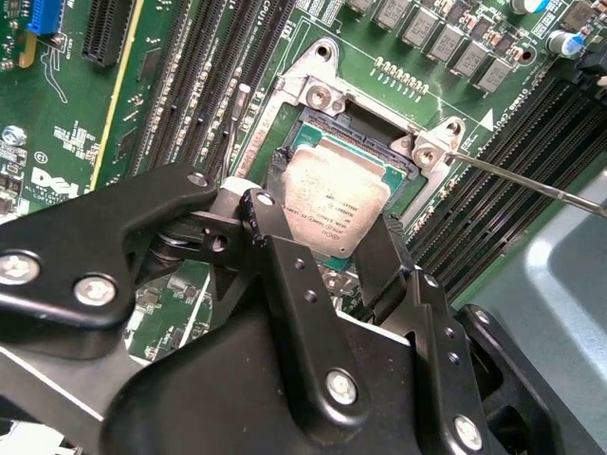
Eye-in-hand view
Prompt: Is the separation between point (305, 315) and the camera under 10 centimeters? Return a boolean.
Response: True

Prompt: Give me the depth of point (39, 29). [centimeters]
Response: 11.8 centimeters.

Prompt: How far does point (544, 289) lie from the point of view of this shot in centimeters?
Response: 15.4 centimeters.

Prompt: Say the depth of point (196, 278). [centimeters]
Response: 18.3 centimeters.

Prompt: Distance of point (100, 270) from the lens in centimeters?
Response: 6.6 centimeters.

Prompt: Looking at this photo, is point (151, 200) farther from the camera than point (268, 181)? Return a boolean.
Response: False

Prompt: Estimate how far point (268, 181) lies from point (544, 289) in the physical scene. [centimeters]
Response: 12.1 centimeters.

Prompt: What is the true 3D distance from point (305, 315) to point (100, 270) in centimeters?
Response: 3.9 centimeters.

